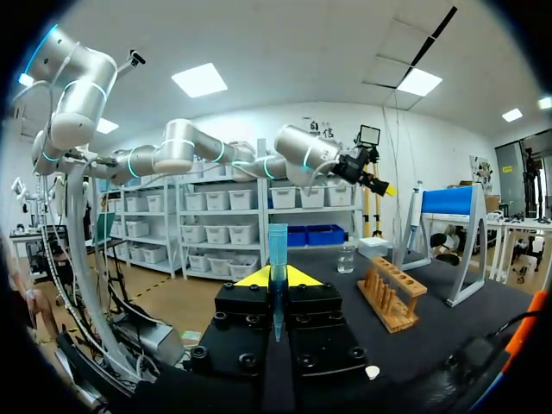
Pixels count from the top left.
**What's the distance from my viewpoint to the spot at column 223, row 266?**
around 2.06 m

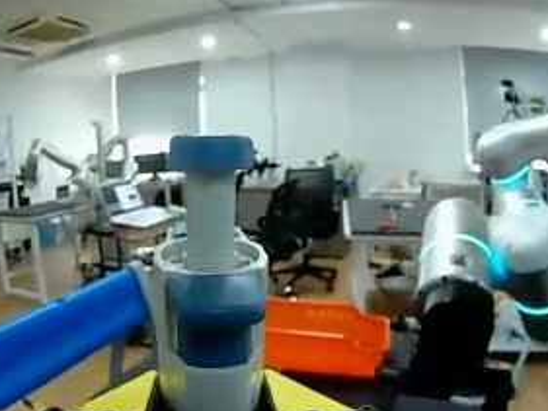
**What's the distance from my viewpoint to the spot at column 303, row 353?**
around 0.73 m

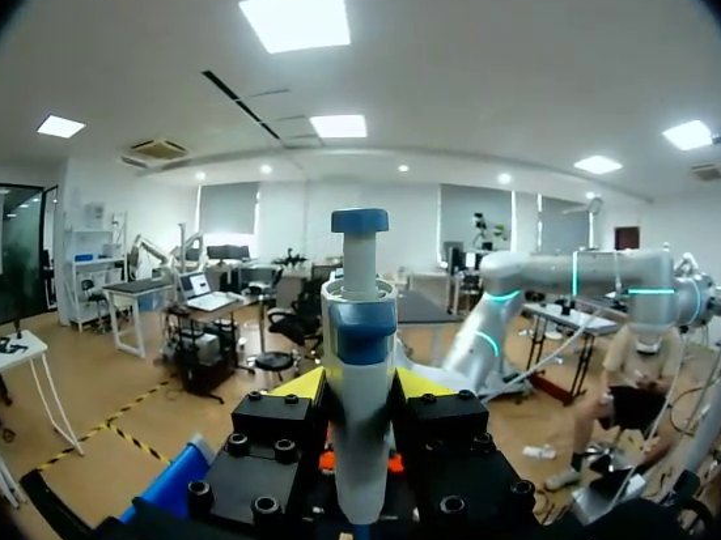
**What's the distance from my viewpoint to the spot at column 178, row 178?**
around 4.42 m

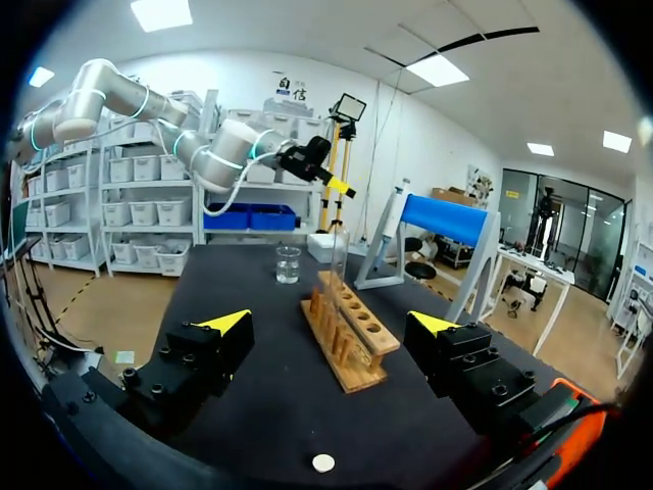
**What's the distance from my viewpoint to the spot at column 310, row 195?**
around 2.48 m

